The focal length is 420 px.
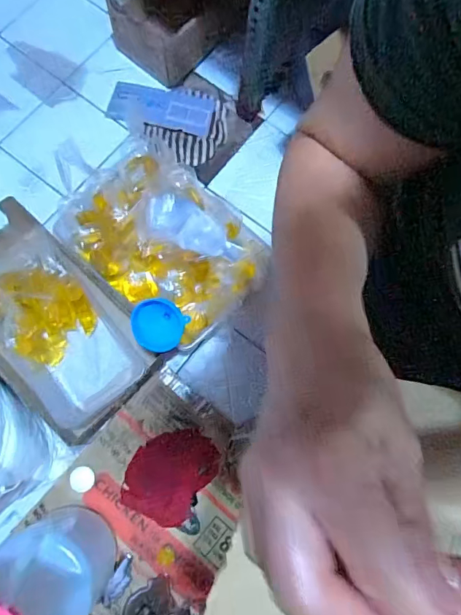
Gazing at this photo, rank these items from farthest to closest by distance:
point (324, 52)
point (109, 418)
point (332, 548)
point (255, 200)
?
point (255, 200) → point (109, 418) → point (324, 52) → point (332, 548)

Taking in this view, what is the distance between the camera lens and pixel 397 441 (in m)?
0.164

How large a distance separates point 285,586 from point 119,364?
0.660m

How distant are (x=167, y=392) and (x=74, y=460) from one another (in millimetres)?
196

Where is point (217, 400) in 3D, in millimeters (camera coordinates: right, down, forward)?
(-29, 174, 778)

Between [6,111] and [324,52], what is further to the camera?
[6,111]

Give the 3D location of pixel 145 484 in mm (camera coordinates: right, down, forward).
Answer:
(-150, 306, 710)

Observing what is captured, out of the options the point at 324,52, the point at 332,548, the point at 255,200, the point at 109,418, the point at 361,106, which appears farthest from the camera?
the point at 255,200

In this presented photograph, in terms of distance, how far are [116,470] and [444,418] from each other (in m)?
0.555

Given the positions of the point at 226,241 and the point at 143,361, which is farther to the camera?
the point at 143,361

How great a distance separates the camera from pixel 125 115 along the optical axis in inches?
35.43

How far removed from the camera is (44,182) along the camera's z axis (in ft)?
2.776

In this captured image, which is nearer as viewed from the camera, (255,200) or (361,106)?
(361,106)

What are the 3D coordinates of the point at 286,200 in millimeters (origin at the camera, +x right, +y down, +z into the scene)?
(37, -73, 299)

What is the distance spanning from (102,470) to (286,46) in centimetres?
82.1

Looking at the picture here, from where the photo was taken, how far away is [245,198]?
0.868 metres

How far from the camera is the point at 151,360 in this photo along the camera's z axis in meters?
0.766

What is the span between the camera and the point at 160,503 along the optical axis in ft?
2.313

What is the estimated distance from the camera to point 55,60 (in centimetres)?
94.1

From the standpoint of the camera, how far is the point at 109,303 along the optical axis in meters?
0.751

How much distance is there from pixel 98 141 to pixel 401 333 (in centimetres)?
76.7

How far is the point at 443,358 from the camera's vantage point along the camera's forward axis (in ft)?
1.106

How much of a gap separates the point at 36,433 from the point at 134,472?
18.0cm
